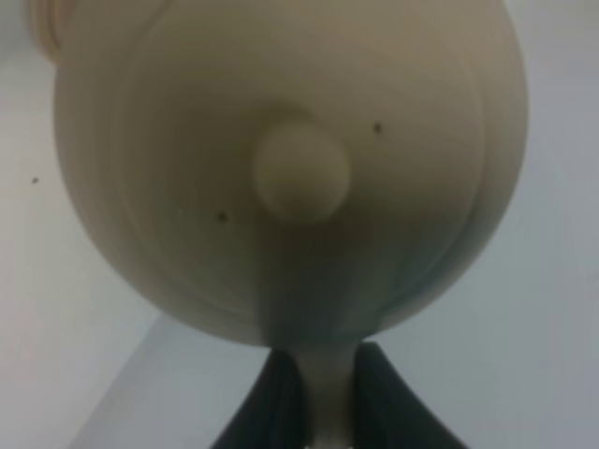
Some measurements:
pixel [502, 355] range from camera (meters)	0.46
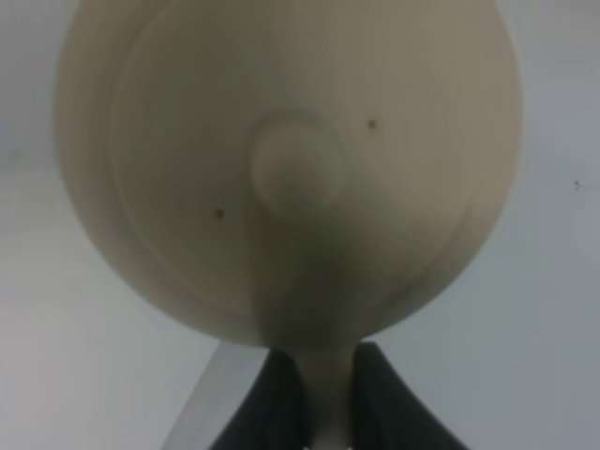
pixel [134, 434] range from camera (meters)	0.42
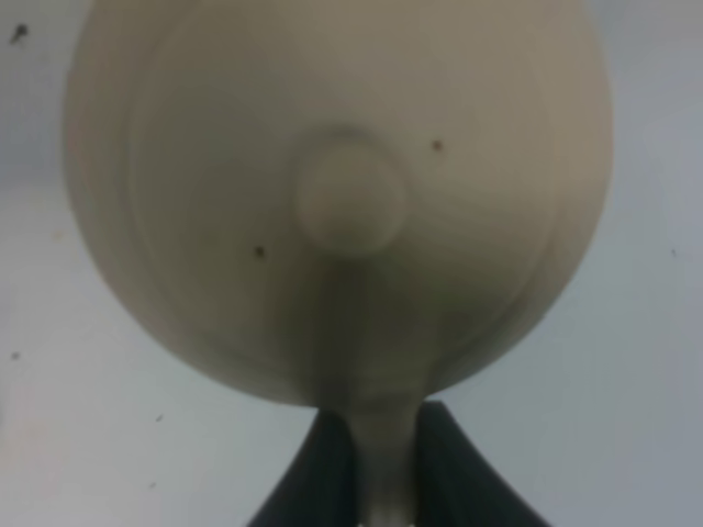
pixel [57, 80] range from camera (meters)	0.15
